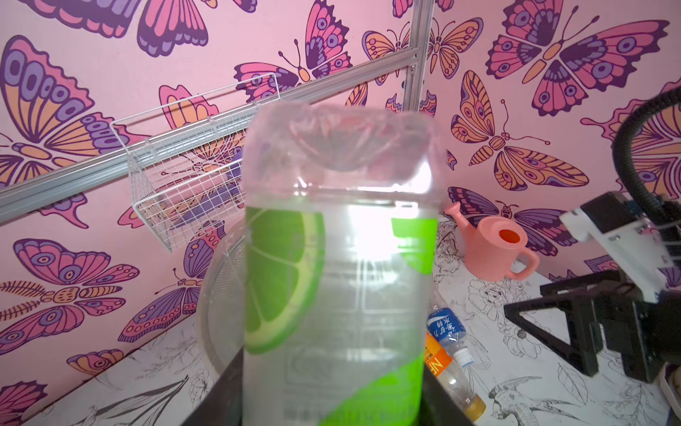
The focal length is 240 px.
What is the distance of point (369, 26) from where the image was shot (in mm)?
544

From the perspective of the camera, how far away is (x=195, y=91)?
407mm

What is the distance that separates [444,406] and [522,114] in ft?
2.118

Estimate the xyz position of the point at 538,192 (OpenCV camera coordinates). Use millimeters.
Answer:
(488, -35, 553)

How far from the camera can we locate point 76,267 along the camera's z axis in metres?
0.422

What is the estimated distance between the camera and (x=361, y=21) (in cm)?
52.6

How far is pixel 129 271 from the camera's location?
18.91 inches

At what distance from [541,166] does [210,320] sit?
2.275 feet

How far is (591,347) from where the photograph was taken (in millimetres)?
206

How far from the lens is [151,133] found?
397 millimetres

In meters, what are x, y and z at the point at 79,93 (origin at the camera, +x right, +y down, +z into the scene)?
(-0.344, -0.150, 0.328)

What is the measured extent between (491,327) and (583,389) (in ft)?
0.493

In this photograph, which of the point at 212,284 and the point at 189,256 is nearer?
the point at 212,284

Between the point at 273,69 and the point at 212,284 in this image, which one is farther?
the point at 273,69

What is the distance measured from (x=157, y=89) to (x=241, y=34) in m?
0.161

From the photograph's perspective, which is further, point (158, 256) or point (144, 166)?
point (158, 256)

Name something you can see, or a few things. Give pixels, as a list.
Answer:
- green lime label (339,258)

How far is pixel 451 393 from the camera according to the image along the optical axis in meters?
0.410
